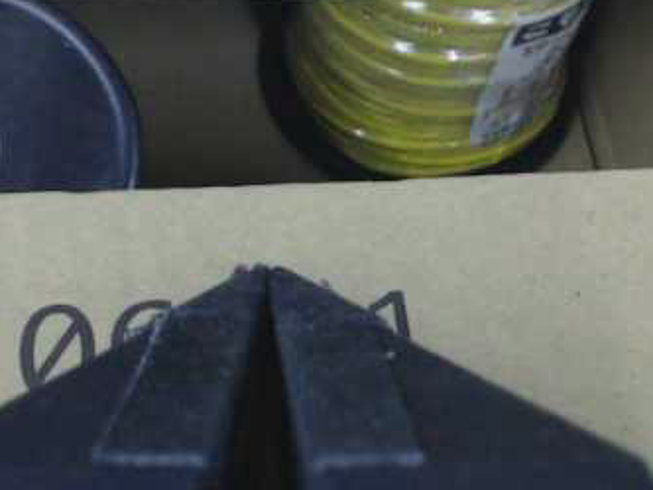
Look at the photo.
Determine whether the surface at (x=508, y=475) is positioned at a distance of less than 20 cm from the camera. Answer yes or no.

yes

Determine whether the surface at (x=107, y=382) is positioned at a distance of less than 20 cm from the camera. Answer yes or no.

yes

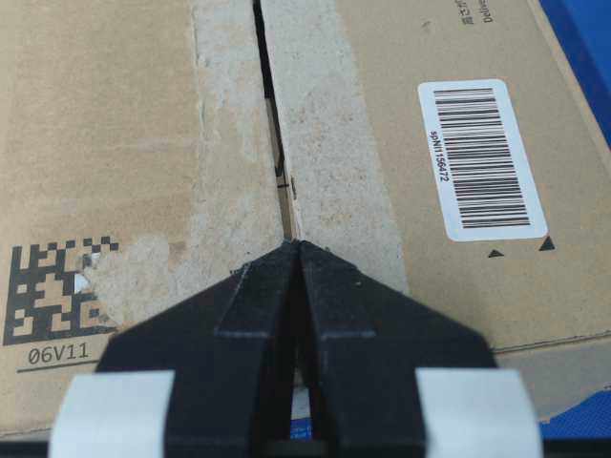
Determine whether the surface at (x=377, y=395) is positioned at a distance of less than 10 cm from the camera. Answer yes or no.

yes

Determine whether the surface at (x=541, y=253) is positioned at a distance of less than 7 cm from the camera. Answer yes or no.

no

